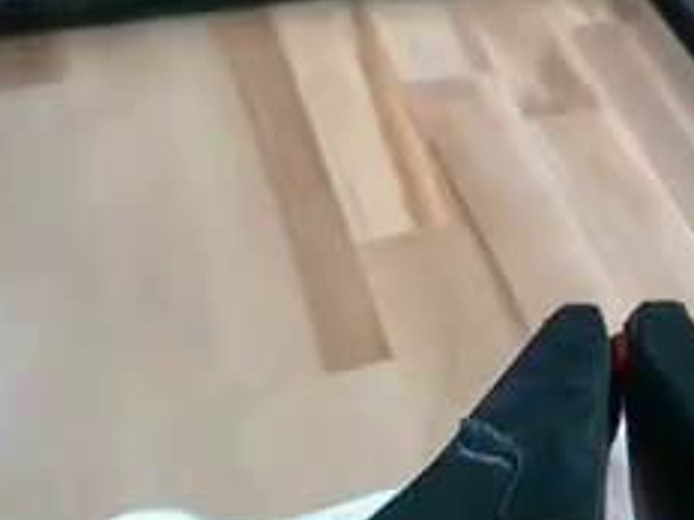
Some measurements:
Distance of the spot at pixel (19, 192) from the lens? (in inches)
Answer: around 15.3 inches
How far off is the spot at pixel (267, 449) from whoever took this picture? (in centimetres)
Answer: around 31.9 centimetres
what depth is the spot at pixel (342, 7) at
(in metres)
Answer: around 0.462 metres
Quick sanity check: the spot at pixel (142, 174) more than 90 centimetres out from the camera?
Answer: no
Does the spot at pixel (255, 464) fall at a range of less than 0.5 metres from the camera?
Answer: yes
